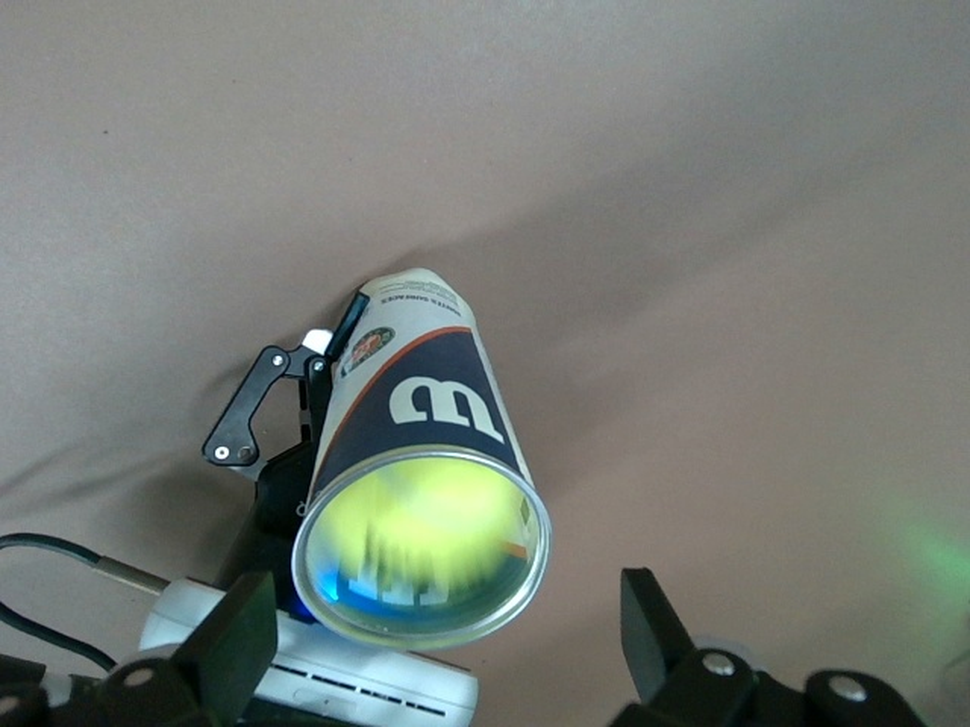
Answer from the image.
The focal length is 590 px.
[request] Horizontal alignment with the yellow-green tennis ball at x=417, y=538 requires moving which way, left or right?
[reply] Left, no doubt.
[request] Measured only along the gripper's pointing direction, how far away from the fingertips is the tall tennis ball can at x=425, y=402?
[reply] 1.0 inches from the fingertips.
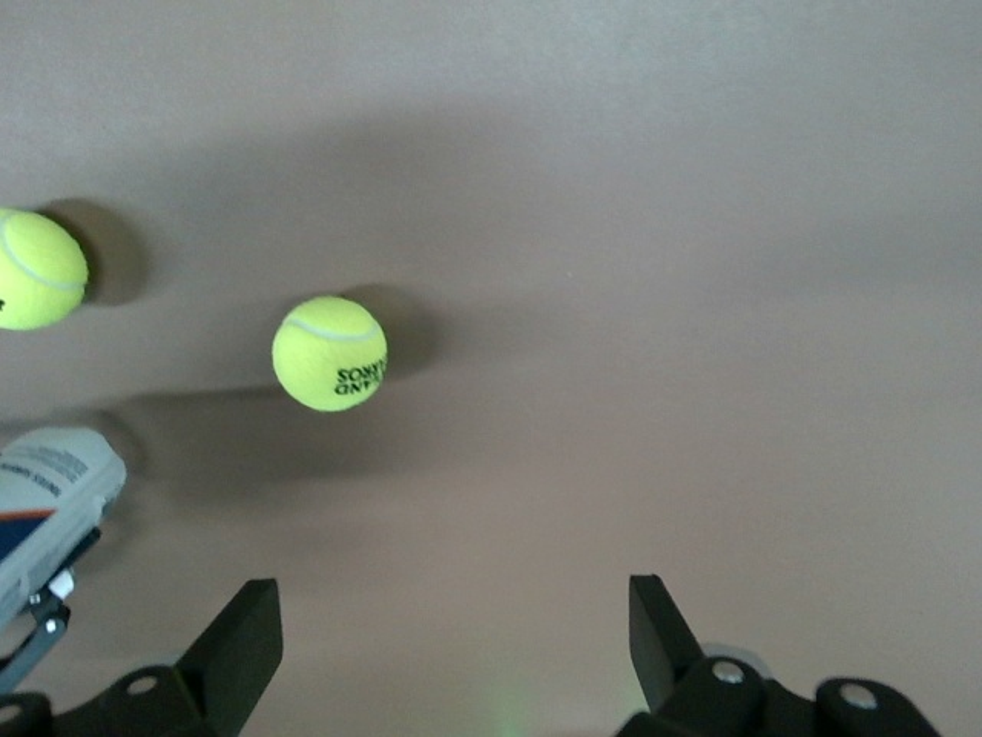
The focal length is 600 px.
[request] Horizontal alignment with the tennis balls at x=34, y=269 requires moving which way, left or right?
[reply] Left, no doubt.
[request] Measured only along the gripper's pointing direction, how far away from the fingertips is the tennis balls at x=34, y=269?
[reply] 6.9 inches from the fingertips.
